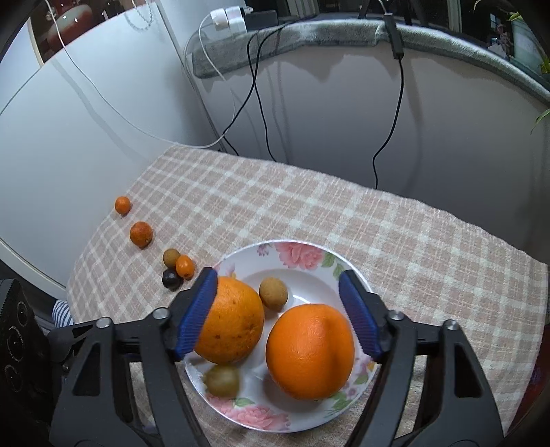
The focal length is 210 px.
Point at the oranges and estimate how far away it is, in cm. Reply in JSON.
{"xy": [230, 325], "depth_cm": 13.4}
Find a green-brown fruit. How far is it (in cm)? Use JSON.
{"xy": [222, 380], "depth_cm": 12.0}
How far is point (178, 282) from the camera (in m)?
0.23
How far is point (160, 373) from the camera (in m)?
0.04
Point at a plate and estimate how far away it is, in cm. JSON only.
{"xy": [296, 246], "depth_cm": 19.9}
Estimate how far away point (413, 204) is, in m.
0.23
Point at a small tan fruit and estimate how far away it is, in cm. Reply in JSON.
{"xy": [273, 291], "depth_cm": 18.1}
